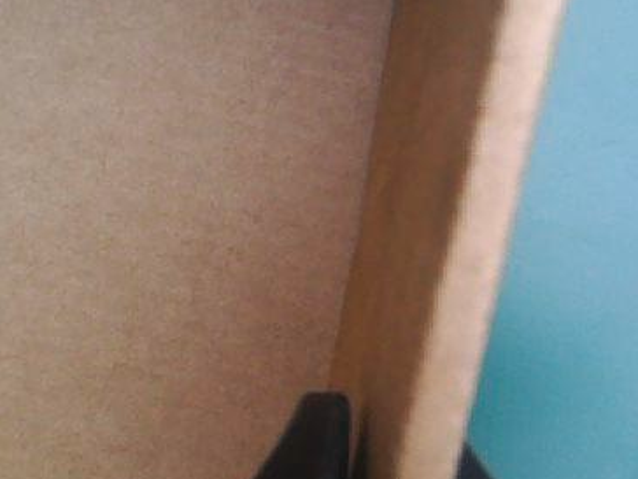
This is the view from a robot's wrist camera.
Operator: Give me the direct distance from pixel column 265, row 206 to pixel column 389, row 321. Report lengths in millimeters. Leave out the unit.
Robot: 74
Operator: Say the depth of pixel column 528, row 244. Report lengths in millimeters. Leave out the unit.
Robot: 179
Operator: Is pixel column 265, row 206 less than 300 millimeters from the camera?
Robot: yes
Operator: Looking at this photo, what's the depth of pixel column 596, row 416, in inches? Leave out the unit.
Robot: 7.1
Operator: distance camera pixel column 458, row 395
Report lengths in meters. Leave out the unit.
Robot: 0.077
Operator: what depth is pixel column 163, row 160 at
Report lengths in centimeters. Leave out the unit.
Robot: 17.2
